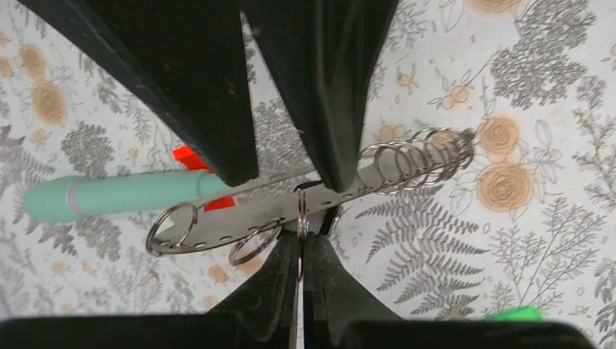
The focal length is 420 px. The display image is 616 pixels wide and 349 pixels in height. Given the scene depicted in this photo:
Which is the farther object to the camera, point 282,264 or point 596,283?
point 596,283

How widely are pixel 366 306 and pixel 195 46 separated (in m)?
0.071

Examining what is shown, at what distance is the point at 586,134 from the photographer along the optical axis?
0.293 metres

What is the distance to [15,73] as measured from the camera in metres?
0.419

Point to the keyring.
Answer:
[222, 230]

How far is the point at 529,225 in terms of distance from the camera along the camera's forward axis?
32.2cm

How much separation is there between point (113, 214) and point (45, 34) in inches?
7.19

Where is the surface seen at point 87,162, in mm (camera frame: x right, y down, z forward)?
(-224, -12, 426)

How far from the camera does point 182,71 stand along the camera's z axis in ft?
0.328

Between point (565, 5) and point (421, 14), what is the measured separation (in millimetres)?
93

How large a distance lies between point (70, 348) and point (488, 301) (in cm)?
37.4

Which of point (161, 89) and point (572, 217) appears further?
point (572, 217)

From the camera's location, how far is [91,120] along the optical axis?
1.343ft

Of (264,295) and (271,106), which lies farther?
(271,106)

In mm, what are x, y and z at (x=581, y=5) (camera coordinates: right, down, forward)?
(180, -111, 274)

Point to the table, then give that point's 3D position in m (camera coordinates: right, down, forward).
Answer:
(580, 148), at (0.197, -0.019, 0.297)

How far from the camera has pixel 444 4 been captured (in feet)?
0.973

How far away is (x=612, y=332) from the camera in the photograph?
1.073 ft

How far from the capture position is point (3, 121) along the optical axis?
0.442m
